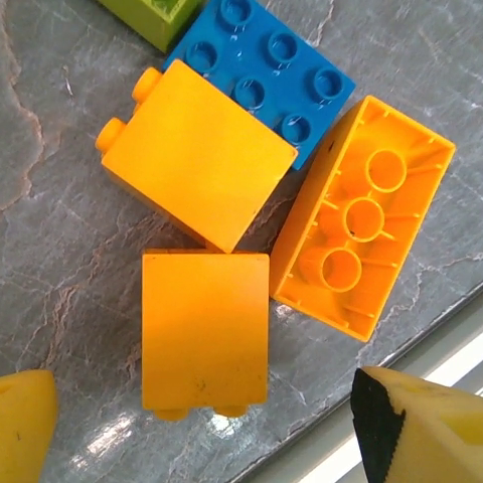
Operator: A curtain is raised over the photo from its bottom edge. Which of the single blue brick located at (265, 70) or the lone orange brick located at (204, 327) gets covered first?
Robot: the lone orange brick
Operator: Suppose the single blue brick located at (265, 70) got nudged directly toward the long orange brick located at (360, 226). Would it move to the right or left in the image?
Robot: right
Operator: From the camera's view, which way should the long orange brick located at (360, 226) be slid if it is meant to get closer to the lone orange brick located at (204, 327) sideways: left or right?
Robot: left
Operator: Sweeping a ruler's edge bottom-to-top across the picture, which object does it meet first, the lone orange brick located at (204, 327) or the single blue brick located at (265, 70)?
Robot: the lone orange brick
